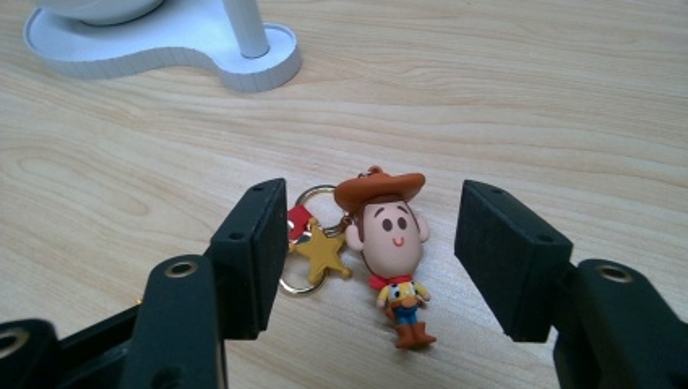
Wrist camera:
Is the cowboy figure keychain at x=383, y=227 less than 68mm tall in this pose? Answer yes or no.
Yes
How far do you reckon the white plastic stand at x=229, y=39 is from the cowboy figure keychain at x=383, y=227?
188mm
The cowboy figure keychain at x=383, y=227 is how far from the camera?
143mm
